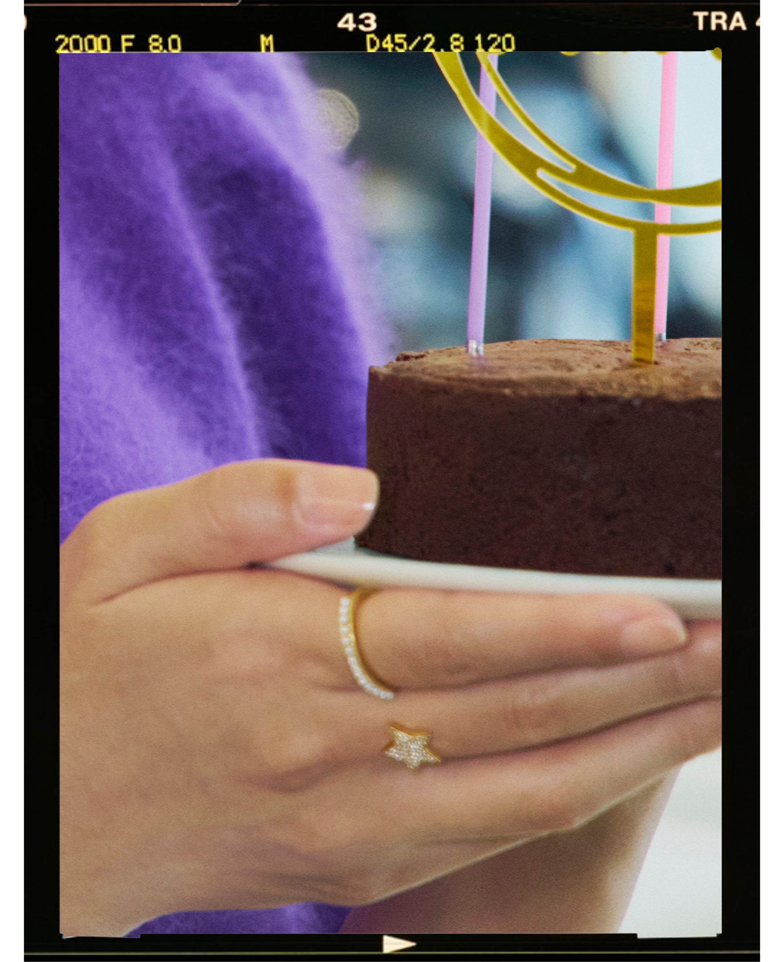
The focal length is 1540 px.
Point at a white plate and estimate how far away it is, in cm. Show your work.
Position in the image: (493, 577)
Opposite edges: (274, 562), (720, 596)
Span in the image = √((720 − 274)² + (596 − 562)²) = 447 px
Real span ≈ 8.9 cm
Depth = focal length × real span / span in the image = 1540 × 8.9 / 447 = 30.7 cm
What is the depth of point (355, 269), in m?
0.41
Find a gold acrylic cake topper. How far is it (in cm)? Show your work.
Position in the image: (583, 182)
Opposite edges: (433, 55), (655, 260)
Span in the image = √((655 − 433)² + (260 − 55)²) = 302 px
Real span ≈ 6.6 cm
Depth = focal length × real span / span in the image = 1540 × 6.6 / 302 = 33.7 cm
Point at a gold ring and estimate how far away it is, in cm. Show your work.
Position in the image: (352, 645)
Opposite edges: (345, 595), (370, 694)
Span in the image = √((370 − 345)² + (694 − 595)²) = 102 px
Real span ≈ 2.2 cm
Depth = focal length × real span / span in the image = 1540 × 2.2 / 102 = 33.2 cm
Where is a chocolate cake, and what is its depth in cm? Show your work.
Position in the image: (552, 456)
Opposite edges: (368, 453), (720, 462)
Span in the image = √((720 − 368)² + (462 − 453)²) = 352 px
Real span ≈ 7.3 cm
Depth = focal length × real span / span in the image = 1540 × 7.3 / 352 = 31.9 cm
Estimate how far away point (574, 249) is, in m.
0.41
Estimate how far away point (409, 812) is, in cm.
34.3
